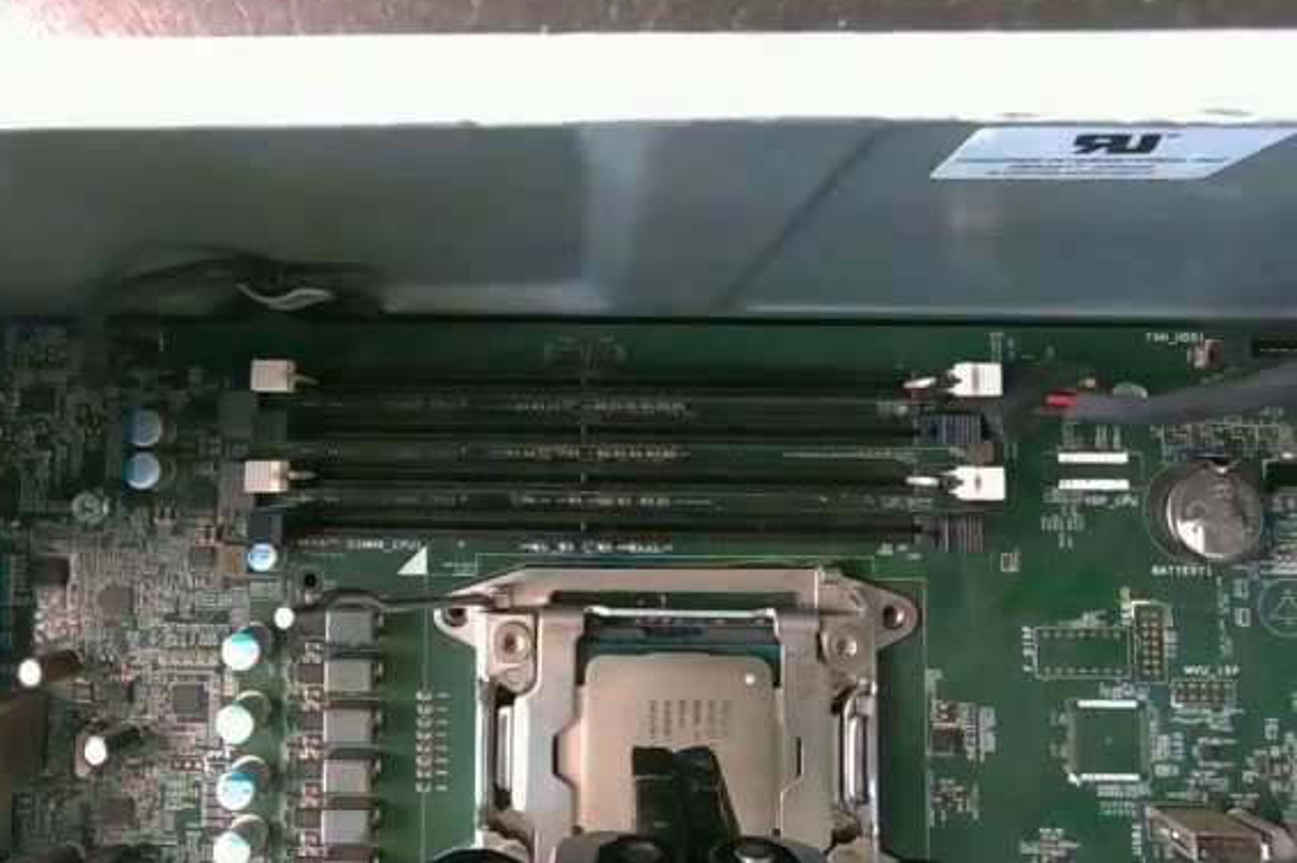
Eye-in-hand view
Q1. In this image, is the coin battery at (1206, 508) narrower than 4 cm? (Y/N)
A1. Y

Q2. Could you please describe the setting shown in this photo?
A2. It is the inside of a computer, with a green circuit board beside a grey metal panel.

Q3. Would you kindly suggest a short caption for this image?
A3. Robot gripper over a computer's processor socket

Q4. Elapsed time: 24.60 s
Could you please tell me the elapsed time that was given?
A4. 24.60 s

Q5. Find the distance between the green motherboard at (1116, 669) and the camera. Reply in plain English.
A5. Roughly 19.4 cm from the viewpoint.

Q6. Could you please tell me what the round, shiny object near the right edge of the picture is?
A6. A coin cell battery

